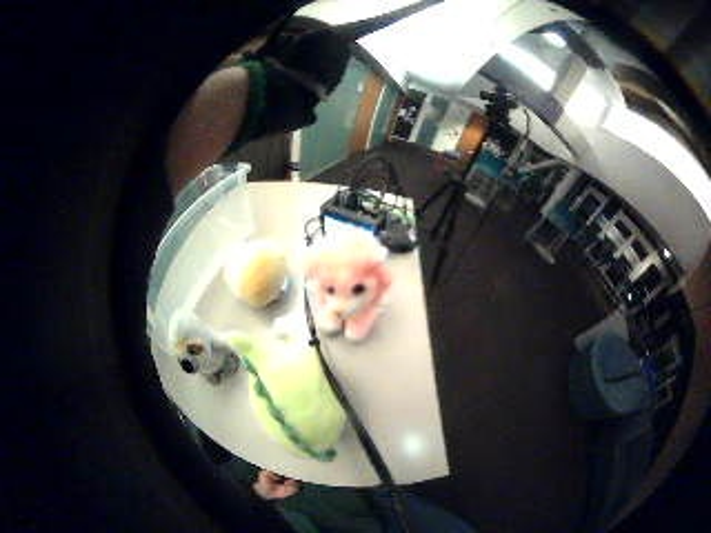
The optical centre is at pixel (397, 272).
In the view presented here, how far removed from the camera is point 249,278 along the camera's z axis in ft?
0.606

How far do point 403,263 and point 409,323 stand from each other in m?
0.159

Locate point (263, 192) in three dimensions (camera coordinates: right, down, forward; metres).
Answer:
(-0.508, -0.304, 0.480)

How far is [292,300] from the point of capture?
28.3 centimetres

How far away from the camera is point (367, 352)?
0.873ft

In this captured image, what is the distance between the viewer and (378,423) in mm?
195

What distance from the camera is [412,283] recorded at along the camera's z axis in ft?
1.274

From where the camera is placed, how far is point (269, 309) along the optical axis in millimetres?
258

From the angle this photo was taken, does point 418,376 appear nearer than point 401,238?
Yes

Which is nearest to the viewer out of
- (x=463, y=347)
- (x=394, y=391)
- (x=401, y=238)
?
(x=394, y=391)

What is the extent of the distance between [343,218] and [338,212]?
17mm

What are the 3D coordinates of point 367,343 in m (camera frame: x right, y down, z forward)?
(-0.052, 0.123, 0.275)

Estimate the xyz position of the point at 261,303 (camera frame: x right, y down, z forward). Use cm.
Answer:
(-21.3, 4.8, 21.2)

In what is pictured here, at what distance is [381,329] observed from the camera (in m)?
0.297

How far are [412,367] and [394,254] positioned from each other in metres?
0.274

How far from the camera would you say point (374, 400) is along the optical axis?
218 mm

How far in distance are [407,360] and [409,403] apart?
73 mm

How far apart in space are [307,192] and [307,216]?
0.167 meters

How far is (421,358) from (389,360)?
0.186 feet

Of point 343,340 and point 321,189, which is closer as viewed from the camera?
point 343,340

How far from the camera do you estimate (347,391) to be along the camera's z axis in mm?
218

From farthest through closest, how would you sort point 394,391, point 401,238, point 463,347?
point 463,347, point 401,238, point 394,391

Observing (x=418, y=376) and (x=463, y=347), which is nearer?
(x=418, y=376)
